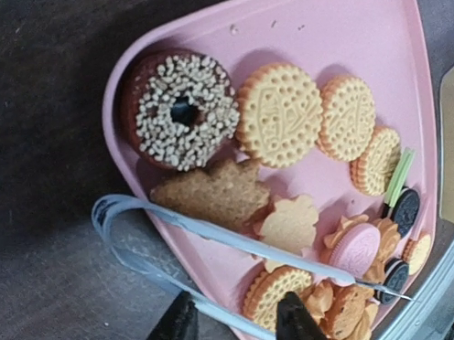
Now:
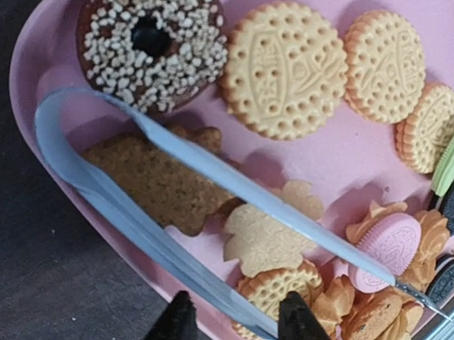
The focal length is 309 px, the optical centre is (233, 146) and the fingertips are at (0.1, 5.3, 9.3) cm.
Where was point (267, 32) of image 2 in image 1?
[270, 88]
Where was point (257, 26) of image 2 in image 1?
[263, 84]
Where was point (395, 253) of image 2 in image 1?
[362, 254]
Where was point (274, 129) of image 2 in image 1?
[274, 160]
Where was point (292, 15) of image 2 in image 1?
[286, 74]
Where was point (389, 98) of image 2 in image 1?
[346, 141]
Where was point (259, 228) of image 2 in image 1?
[279, 231]
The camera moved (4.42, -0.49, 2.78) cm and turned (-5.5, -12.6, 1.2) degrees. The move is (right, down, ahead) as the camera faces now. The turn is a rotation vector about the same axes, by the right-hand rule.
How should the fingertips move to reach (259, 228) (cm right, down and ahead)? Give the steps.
In image 1: (279, 231)
Lens distortion: small
Corrected for the turn = (279, 231) rotated by (5.5, 12.6, -1.2) degrees = (352, 202)
Shift in x = 352 - 259 = 93 px
Pixels from centre = 352 - 233 = 119 px
Depth = (focal length · move right - pixels from centre · move ahead) / shift = (309 · 4.42 - 119 · 2.78) / 93 = (1365.78 - 330.82) / 93 = 1034.96 / 93 = 11.1 cm
Right of the camera = (x - centre x) · depth / focal length = (259 - 233) · 11.1 / 309 = 0.9 cm
Down from the camera = (y - centre y) · depth / focal length = (228 - 146) · 11.1 / 309 = 2.9 cm
From the fingertips = (right, down, depth) - fingertips = (0.9, 2.9, 11.1) - (0.1, 5.3, 9.3) = (0.8, -2.4, 1.8) cm
Between the fingers? no
